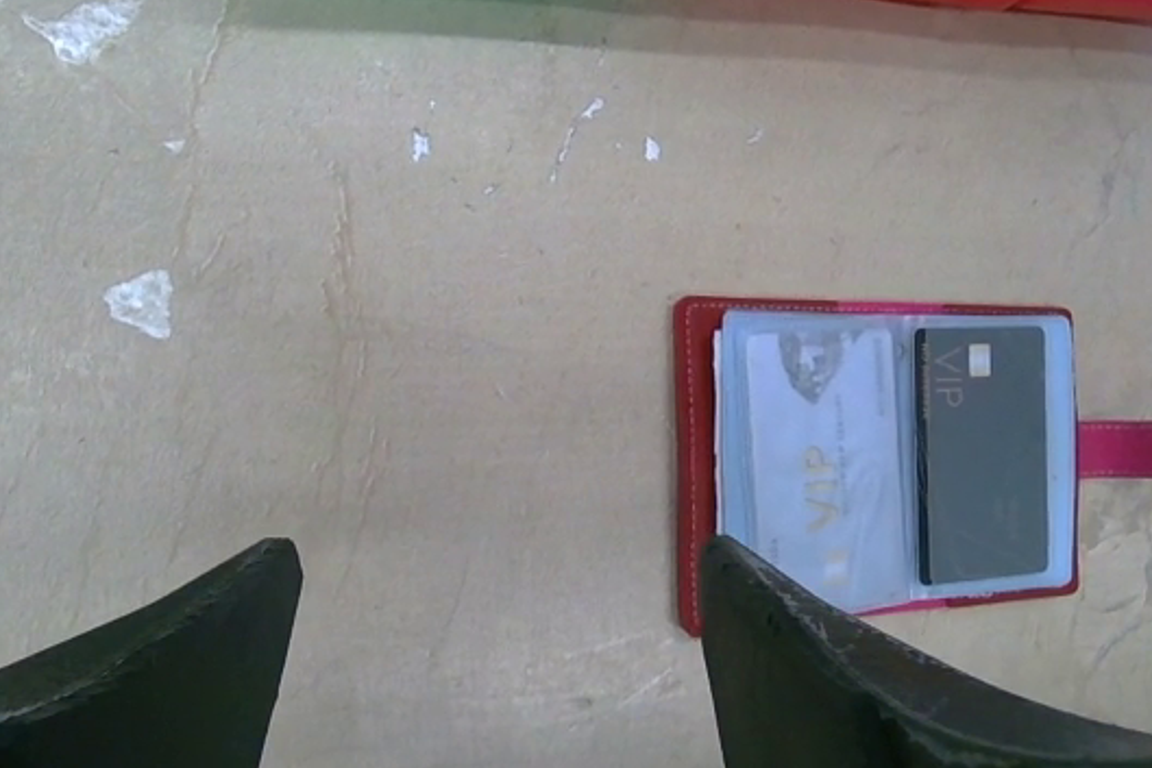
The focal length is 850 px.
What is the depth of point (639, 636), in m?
0.26
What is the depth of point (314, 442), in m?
0.23
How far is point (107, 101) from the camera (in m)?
0.21
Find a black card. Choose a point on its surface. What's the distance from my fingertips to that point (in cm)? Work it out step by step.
Where the fingertips would meet: pixel (495, 556), depth ≈ 14.8 cm
Black card: pixel (978, 375), depth ≈ 28.5 cm
Forward = object depth - fingertip depth = 28.5 - 14.8 = 13.7 cm
Right of the fingertips ≈ 15.6 cm
Down from the fingertips ≈ -3.8 cm
Straight-line distance = √(forward² + right² + down²) = √(13.7² + 15.6² + (-3.8)²) = 21.1 cm
